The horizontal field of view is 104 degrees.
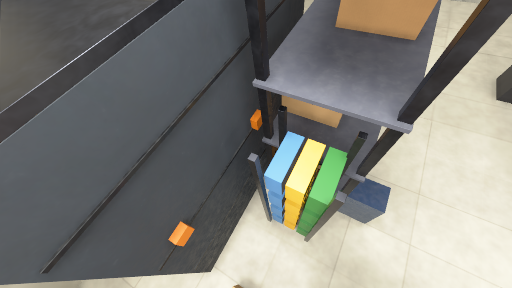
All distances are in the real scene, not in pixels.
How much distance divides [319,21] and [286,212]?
125.6cm

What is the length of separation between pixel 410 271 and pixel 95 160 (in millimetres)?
2298

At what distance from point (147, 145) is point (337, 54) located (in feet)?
3.029

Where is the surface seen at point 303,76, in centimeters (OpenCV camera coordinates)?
(21.6, -30.7, 92.4)

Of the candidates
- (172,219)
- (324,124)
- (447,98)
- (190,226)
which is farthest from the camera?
(447,98)

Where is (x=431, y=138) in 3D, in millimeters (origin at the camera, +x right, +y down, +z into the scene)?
(1971, -62, 2279)

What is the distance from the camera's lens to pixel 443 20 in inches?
131.04

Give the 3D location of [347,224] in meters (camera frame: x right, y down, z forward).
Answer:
(0.867, 0.763, 1.923)

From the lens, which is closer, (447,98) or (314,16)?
(314,16)

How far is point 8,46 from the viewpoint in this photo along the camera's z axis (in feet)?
1.668

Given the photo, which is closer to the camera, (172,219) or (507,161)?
(172,219)

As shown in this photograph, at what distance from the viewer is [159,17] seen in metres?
0.572

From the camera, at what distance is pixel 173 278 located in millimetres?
1856

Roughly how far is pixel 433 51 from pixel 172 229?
4031mm

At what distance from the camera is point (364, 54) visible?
0.954 m

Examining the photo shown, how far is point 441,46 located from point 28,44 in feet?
14.239

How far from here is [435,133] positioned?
2.305m

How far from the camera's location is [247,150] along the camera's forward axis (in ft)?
5.055

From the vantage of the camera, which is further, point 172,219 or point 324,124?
point 324,124

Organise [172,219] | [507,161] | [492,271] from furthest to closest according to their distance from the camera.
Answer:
[507,161] → [492,271] → [172,219]

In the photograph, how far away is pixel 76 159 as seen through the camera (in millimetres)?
518

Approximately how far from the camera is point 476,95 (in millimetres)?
2506

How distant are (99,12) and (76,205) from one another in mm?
532
